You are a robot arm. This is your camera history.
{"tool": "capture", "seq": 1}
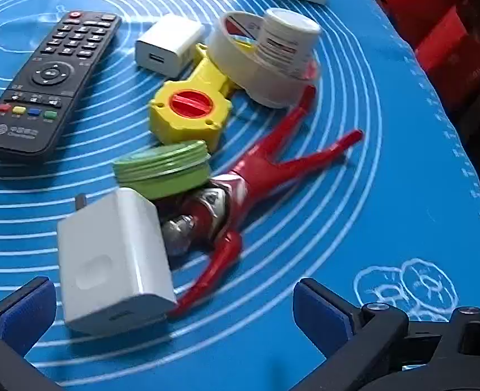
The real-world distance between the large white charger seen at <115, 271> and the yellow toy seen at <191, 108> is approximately 11.7 cm.
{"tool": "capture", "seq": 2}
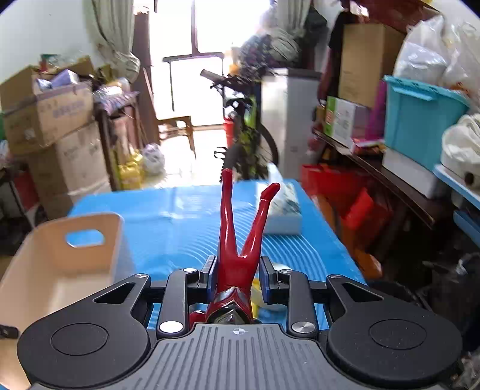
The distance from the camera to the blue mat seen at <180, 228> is 47.5 cm.
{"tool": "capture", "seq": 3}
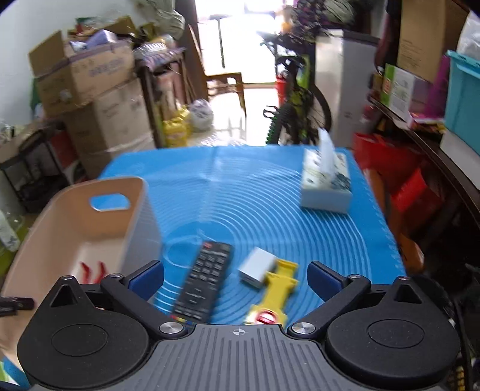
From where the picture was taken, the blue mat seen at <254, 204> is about 41.5 cm away.
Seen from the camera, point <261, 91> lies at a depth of 261.1 cm.
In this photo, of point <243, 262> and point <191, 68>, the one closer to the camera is point <243, 262>.
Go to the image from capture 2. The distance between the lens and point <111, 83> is 126.1 cm.
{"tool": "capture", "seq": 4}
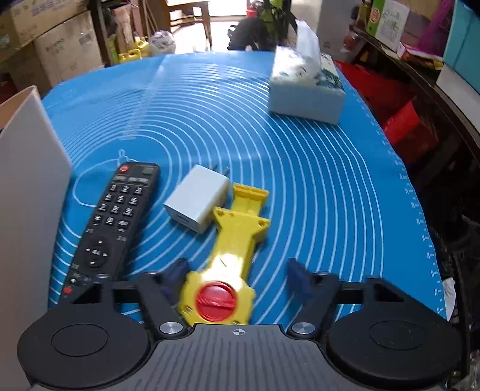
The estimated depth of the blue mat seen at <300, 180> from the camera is 20.6 cm.
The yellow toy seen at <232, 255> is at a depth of 13.3 cm.
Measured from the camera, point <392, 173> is 21.5 cm away.
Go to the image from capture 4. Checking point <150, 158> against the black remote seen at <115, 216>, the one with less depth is the black remote seen at <115, 216>.
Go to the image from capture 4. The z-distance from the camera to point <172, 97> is 28.0 cm.
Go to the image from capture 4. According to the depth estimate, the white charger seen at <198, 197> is 16.9 cm from the camera.
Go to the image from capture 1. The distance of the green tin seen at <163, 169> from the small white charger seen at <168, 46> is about 12.6 cm.
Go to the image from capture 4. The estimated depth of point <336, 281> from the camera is 8.7 cm.
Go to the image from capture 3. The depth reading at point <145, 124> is 114.0 cm.
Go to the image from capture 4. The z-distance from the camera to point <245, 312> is 11.2 cm.
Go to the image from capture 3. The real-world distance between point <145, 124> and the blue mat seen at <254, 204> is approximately 103.9 cm.
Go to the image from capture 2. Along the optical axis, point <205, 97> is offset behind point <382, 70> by 223.4 cm.
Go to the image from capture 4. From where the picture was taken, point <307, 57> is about 18.1 cm away.
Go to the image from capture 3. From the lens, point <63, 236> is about 30.8 cm away.
